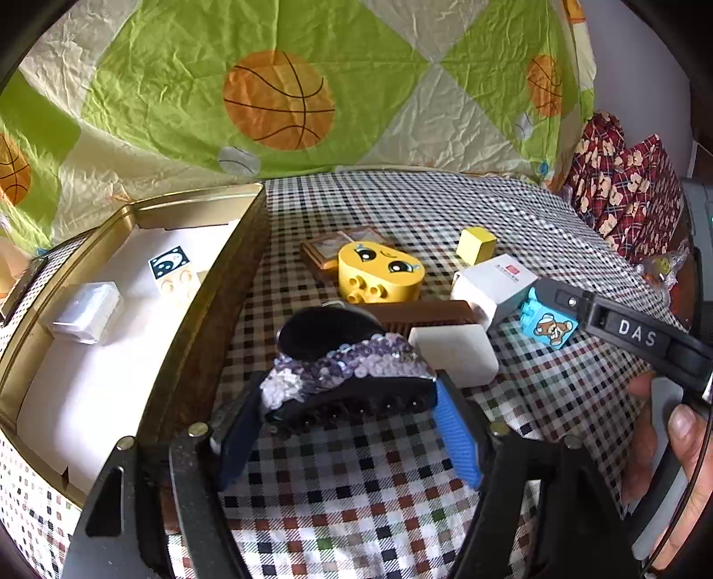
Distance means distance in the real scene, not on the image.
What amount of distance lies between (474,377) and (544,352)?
8.5cm

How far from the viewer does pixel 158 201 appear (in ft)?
0.796

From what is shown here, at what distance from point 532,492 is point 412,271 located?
0.526 ft

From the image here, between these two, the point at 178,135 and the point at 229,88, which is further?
the point at 178,135

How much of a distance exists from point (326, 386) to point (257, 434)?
33 millimetres

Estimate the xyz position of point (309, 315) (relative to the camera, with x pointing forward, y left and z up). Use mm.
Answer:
(104, 15, -4)

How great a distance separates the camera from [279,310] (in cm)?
19.0

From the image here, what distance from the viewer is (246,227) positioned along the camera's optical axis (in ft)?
0.625

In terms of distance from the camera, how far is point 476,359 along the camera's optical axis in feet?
0.459

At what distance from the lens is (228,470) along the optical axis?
6.6 cm

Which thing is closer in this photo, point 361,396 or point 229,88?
point 361,396

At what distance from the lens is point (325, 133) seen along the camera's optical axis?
342 mm

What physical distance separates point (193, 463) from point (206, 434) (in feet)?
0.045

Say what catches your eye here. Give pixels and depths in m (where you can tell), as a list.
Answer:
- white case (87, 312)
- gold tin box (119, 371): 0.133 m
- white block (455, 352): 0.143 m

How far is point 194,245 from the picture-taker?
0.802 feet

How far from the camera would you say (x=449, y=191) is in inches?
15.04

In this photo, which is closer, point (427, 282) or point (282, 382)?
point (282, 382)

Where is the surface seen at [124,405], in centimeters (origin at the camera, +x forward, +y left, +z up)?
(11.7, 13.7, -6.3)
